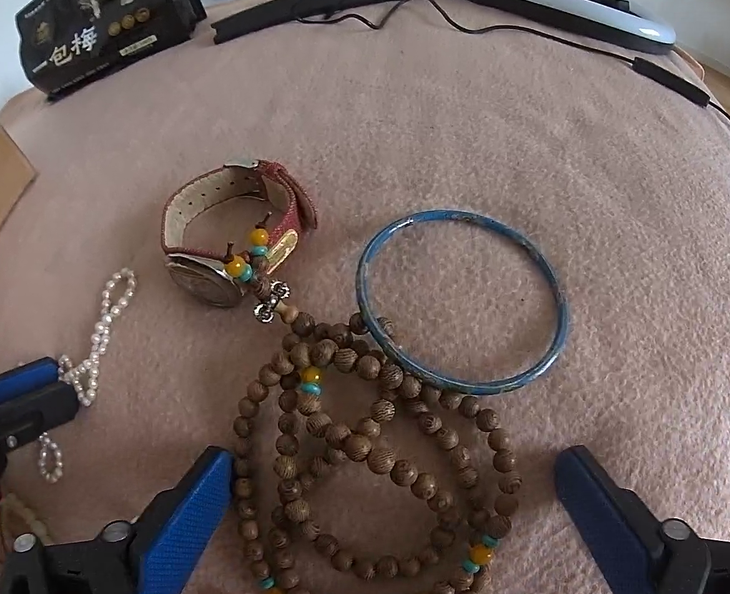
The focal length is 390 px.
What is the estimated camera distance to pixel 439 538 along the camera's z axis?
86 millimetres

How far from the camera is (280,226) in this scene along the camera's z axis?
125 millimetres

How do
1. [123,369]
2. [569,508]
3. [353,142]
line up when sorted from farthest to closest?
[353,142], [123,369], [569,508]

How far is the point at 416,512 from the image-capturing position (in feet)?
0.31

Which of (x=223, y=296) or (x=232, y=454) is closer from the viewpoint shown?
(x=232, y=454)

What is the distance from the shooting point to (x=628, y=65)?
209 millimetres

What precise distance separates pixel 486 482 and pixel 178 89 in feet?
1.01

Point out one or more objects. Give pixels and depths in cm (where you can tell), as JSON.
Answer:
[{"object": "wooden bead strand", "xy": [378, 454]}, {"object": "pink blanket", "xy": [622, 185], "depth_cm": 14.3}]

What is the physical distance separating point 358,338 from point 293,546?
0.215 ft

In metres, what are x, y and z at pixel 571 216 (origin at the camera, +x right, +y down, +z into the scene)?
(0.081, -0.034, 0.135)

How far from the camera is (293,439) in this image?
0.10m

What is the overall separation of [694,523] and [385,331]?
0.13 meters

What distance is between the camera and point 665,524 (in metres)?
0.05

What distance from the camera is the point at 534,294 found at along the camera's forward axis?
0.395 ft

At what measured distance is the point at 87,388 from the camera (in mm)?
123

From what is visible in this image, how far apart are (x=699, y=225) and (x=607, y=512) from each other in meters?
0.15

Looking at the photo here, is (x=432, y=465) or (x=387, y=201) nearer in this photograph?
(x=432, y=465)

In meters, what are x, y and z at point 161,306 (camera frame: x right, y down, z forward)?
(-0.080, 0.002, 0.137)
